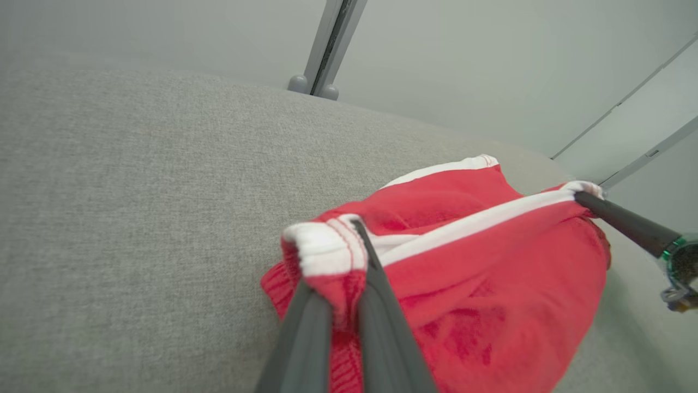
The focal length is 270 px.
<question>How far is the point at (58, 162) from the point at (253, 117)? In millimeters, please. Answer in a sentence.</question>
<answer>The point at (58, 162) and the point at (253, 117) are 125 millimeters apart.</answer>
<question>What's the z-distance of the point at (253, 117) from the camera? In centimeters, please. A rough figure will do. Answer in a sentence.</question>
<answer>The depth of the point at (253, 117) is 22 centimeters.</answer>
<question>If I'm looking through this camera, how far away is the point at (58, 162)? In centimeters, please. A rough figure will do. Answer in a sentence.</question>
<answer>The distance from the camera to the point at (58, 162) is 13 centimeters.</answer>
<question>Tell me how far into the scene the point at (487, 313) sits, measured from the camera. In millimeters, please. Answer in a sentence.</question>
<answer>The distance from the camera to the point at (487, 313) is 156 millimeters.</answer>
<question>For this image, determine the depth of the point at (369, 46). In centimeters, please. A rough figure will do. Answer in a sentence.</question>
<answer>Looking through the camera, the point at (369, 46) is about 56 centimeters away.</answer>
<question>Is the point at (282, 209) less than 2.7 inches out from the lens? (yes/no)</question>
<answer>No</answer>
